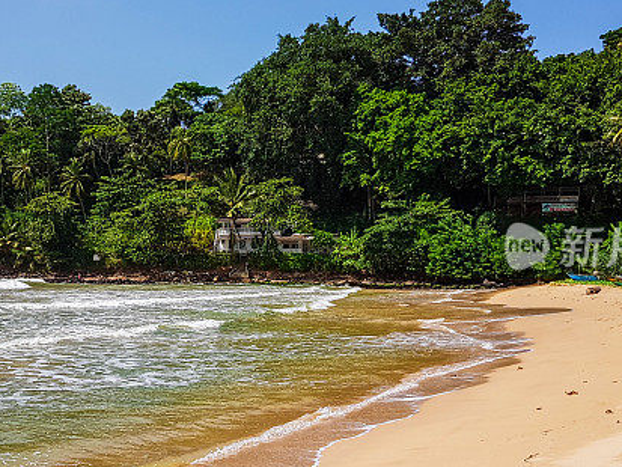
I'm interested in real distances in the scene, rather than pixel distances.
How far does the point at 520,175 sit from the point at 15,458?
4130cm

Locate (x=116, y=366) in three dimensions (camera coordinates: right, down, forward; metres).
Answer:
(-3.82, 2.61, 12.99)

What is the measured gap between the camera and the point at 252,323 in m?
21.7

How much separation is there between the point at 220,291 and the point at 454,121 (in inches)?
756

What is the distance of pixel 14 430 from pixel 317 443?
378 cm

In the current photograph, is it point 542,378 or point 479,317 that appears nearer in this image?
point 542,378

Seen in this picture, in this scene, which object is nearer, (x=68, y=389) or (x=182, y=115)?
(x=68, y=389)

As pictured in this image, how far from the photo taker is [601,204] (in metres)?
45.1

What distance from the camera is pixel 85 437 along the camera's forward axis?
7.92 metres

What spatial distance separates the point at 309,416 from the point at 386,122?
39.8 metres

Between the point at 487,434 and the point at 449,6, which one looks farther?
the point at 449,6

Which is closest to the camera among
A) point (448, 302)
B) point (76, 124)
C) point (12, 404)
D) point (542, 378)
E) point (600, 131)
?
point (12, 404)

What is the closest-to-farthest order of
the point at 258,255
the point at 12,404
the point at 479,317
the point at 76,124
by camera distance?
1. the point at 12,404
2. the point at 479,317
3. the point at 258,255
4. the point at 76,124

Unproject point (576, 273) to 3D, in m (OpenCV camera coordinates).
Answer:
(14.74, 2.26, 40.19)

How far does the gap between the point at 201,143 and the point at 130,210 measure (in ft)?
37.2

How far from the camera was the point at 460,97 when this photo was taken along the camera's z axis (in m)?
47.3

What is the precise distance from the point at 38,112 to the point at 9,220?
14.4 meters

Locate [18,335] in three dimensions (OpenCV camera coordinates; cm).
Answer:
(-799, 278, 1783)

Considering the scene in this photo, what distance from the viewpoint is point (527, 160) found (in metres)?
43.1

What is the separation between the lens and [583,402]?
29.9ft

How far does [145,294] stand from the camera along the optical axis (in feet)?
118

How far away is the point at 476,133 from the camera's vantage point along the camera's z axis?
144 ft

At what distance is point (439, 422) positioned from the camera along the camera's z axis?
8719 millimetres
